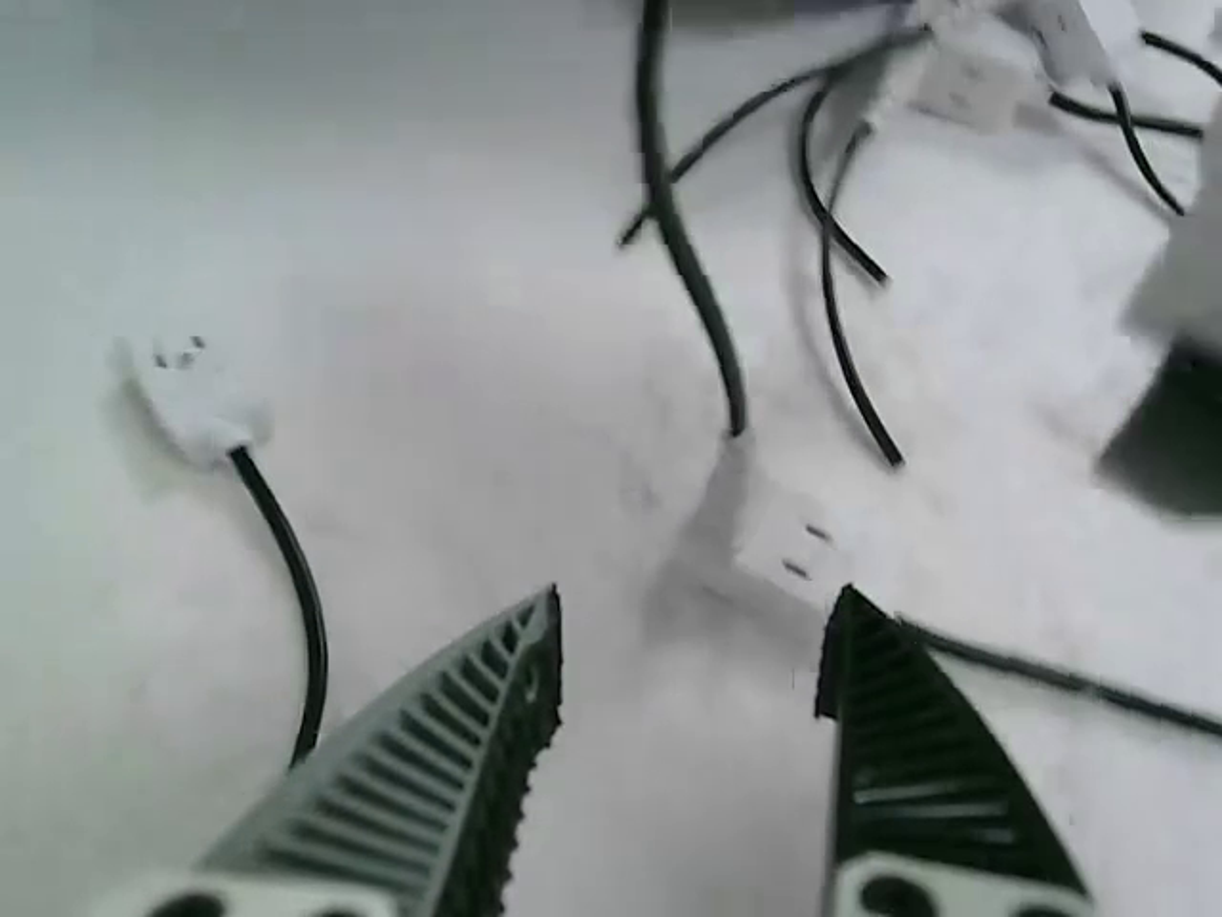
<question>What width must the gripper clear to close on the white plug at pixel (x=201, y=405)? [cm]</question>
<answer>2.5 centimetres</answer>
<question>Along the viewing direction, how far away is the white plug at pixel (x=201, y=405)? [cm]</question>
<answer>24.6 centimetres</answer>
